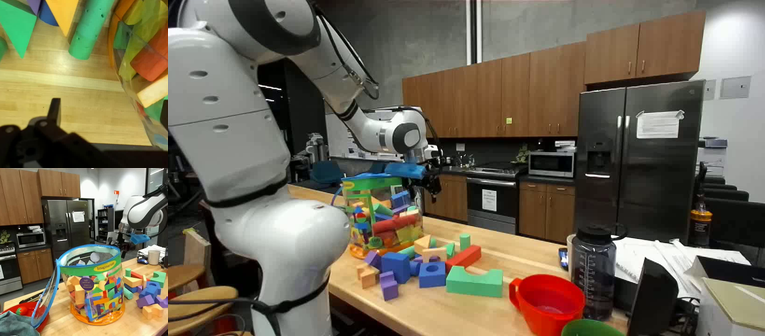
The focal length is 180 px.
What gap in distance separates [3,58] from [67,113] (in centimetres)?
17.7

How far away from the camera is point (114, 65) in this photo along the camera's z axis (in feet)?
1.075

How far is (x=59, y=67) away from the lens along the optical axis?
344 mm

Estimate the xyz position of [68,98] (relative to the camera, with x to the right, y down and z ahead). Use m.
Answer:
(-0.032, 0.030, 0.388)

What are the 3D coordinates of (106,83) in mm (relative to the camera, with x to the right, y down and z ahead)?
(46, -1, 377)

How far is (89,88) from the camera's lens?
0.380m

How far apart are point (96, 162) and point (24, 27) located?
0.236m

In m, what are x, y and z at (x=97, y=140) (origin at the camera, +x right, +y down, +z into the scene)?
(0.034, 0.147, 0.480)

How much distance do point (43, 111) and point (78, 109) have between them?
7.6cm

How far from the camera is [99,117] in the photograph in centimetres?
43.1

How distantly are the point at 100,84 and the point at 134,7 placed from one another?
165mm

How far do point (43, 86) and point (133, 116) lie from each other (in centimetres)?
22.6

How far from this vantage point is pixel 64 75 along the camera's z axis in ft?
1.163

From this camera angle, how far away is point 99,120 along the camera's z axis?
43.7cm

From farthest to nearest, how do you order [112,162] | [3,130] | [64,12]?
[64,12] > [3,130] > [112,162]

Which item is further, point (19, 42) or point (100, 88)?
point (100, 88)

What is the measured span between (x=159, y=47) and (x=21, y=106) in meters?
0.294

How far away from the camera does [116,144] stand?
0.502m

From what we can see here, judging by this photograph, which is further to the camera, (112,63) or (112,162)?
(112,63)

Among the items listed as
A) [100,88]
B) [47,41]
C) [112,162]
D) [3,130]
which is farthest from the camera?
[100,88]

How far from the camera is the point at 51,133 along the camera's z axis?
0.336ft

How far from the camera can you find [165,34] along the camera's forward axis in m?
0.209

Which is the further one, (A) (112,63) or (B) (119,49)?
(A) (112,63)
